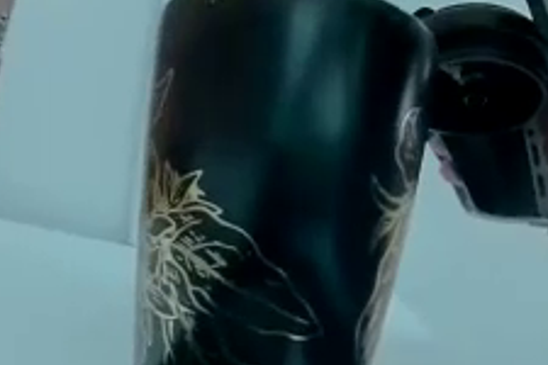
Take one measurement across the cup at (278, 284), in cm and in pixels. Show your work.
Actual size: about 5.5 cm
Endpoints: (142, 272), (387, 295)
Size in pixels = sqrt((387 - 142)^2 + (295 - 272)^2) = 246 px
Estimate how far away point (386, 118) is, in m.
0.07
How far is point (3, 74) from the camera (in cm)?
65.8
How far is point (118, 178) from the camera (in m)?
0.62
